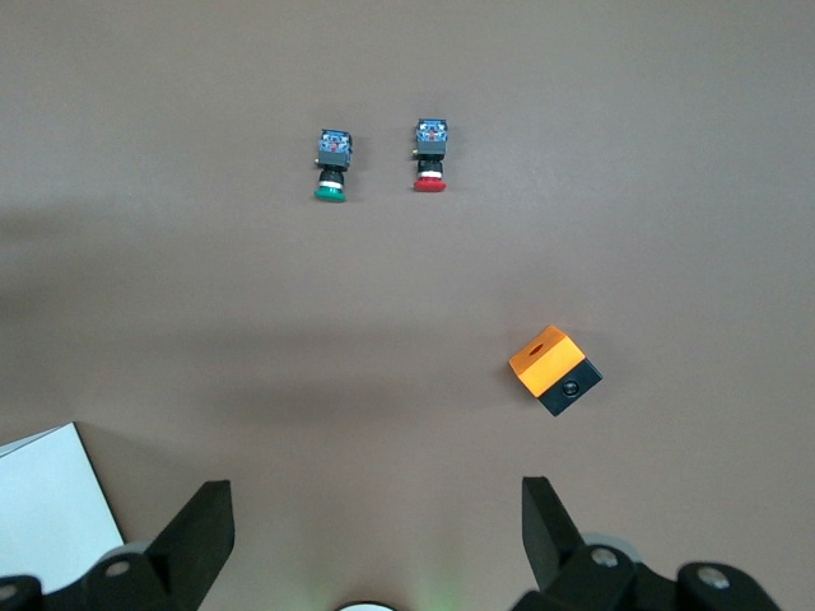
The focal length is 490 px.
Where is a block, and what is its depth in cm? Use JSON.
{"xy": [553, 368], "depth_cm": 54.8}
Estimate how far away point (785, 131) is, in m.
0.570
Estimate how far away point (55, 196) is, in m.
0.621
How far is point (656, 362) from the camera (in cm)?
61.7
